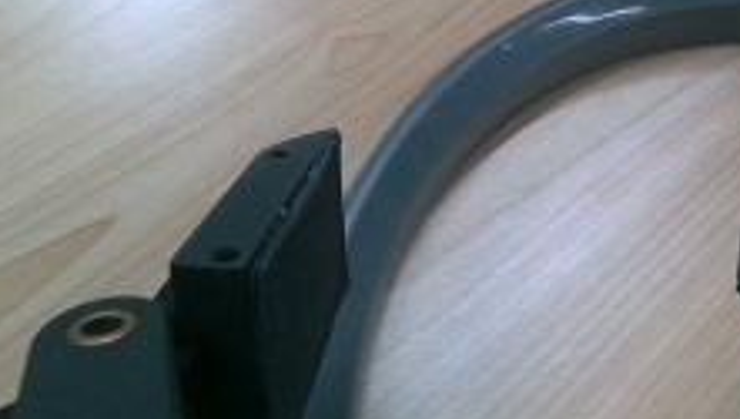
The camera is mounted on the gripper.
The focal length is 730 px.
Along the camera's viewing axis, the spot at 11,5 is 8.3 inches out.
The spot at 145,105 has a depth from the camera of 7.6 inches.
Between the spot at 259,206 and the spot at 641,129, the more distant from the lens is the spot at 641,129.
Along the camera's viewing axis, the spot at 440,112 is 6.7 inches out.
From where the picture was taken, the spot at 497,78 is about 6.9 inches away.
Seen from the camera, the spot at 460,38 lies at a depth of 7.9 inches.
